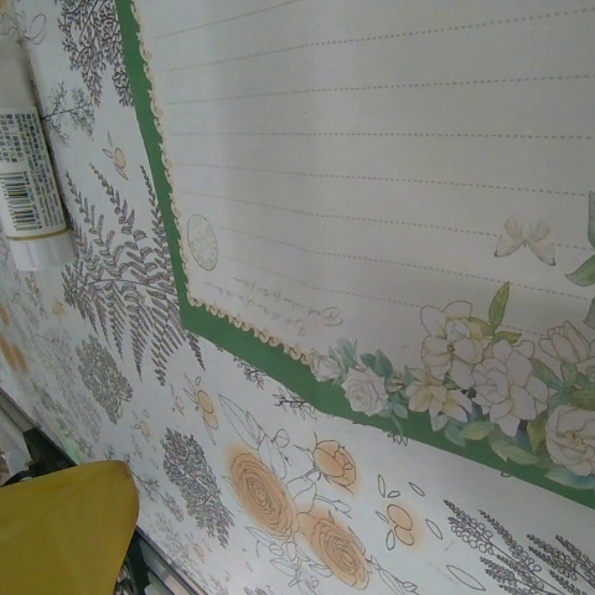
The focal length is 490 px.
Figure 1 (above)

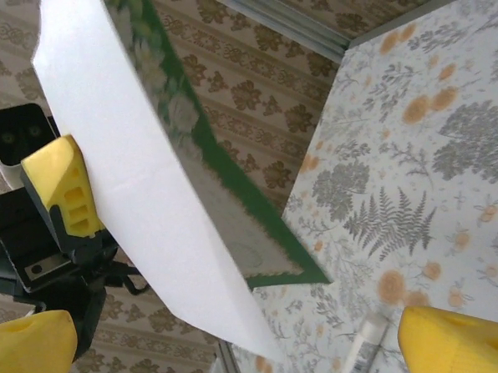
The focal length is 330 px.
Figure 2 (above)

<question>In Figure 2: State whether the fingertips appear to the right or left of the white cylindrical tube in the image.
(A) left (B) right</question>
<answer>A</answer>
